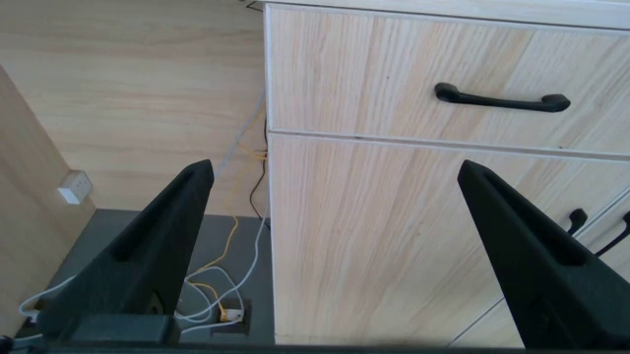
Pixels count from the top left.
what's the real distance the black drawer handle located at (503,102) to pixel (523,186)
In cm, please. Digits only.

14.2

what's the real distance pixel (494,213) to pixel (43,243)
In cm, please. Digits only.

124.5

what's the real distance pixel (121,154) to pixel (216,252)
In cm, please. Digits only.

42.7

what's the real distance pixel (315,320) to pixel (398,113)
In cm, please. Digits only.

52.7

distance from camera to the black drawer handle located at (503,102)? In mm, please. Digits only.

291

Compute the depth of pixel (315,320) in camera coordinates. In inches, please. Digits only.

28.1

